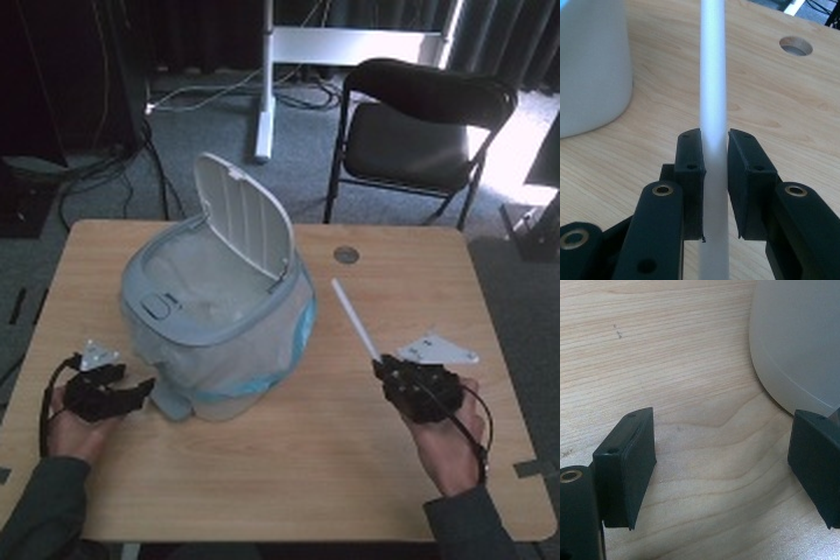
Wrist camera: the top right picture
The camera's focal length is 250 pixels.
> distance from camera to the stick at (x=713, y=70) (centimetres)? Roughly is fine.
The stick at (x=713, y=70) sits about 11 cm away.
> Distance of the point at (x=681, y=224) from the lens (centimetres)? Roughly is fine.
Its depth is about 6 cm.
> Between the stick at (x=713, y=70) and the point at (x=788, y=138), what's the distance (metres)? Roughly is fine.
Looks like 0.20 m.
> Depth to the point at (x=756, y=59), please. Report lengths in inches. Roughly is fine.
About 14 in from the camera.
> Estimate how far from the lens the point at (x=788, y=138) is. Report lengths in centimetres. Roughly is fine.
About 28 cm from the camera.
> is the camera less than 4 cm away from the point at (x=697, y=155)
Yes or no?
No.
